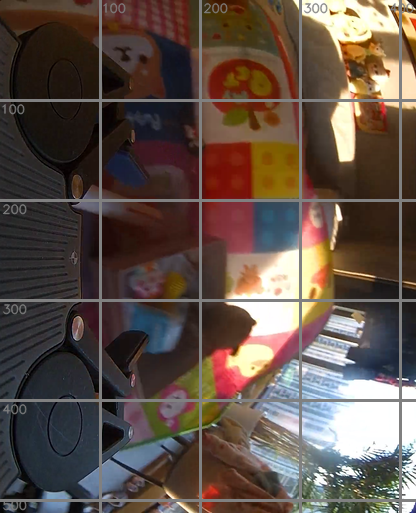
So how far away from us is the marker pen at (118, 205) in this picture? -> 24.8 centimeters
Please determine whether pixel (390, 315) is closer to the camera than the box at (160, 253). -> no
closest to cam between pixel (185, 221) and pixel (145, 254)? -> pixel (145, 254)
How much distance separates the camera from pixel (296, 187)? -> 38.4 centimeters
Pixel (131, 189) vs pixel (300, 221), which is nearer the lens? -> pixel (131, 189)
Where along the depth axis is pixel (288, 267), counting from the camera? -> 44.2 centimeters
